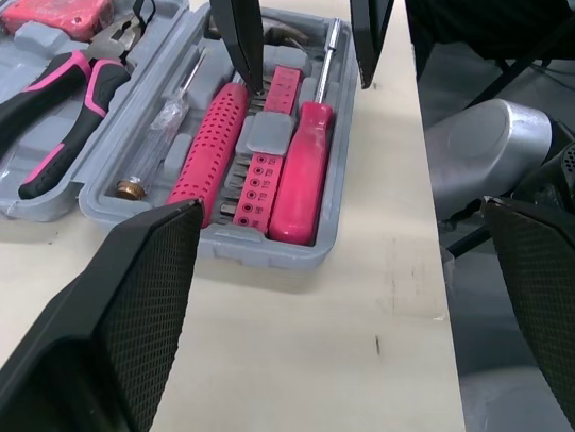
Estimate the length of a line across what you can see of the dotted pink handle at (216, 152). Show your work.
Real size ≈ 2.2 cm
Edges: (193, 142), (232, 159)
Apparent size = √((232 - 193)² + (159 - 142)²) = 43 px
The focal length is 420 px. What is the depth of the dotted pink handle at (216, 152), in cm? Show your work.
Depth = focal length · real size / apparent size = 420 · 2.2 / 43 = 21.5 cm
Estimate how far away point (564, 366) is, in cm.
7.1
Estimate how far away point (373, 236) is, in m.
0.219
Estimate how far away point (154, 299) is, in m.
0.072
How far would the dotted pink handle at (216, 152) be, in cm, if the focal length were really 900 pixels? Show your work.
Depth = focal length · real size / apparent size = 900 · 2.2 / 43 = 46.0 cm
